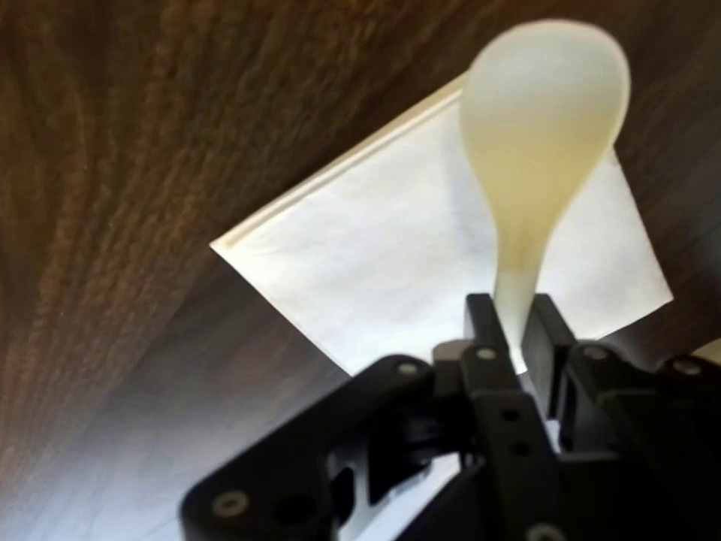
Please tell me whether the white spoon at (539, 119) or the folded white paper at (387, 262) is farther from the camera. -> the folded white paper
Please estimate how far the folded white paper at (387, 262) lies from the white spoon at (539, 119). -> 2.7 inches
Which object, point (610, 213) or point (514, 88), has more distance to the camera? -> point (610, 213)
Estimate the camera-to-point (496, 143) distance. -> 6.3 inches
